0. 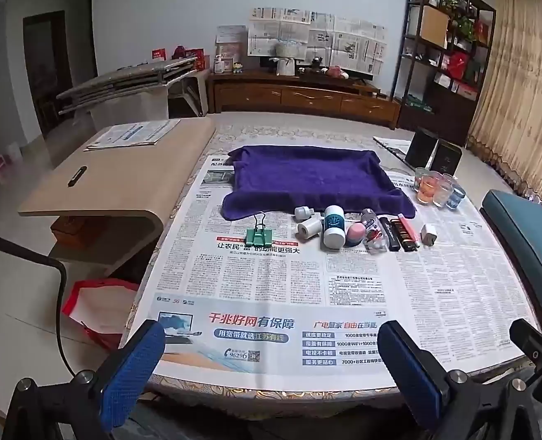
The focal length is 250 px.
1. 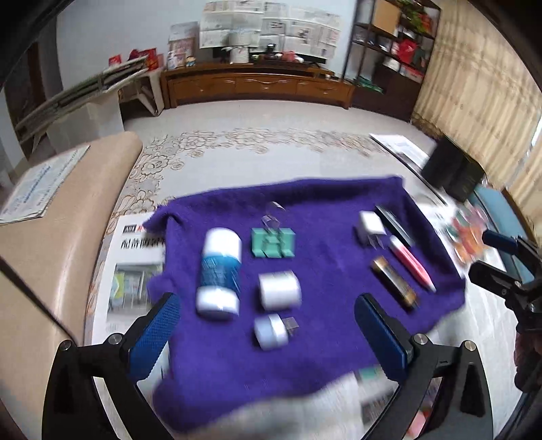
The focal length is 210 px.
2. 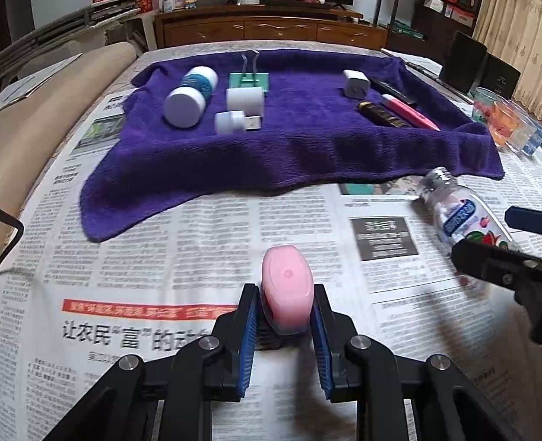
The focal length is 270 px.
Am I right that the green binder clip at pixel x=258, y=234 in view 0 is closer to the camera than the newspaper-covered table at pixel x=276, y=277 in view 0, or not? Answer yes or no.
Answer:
no
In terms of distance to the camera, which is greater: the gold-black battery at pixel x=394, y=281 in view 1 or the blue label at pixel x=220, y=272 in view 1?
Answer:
The gold-black battery is farther.
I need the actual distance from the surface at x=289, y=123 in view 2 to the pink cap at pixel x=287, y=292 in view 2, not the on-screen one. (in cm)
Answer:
It's about 17.5 centimeters.
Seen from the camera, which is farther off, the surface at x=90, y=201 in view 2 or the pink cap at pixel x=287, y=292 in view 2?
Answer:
The more distant is the surface at x=90, y=201 in view 2.
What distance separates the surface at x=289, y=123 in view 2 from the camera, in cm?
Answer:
Maybe 22.6 centimeters.
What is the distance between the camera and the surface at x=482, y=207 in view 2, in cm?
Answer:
About 12.8 centimeters from the camera.
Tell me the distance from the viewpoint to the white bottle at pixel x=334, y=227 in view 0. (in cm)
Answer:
It's about 39.2 centimeters away.
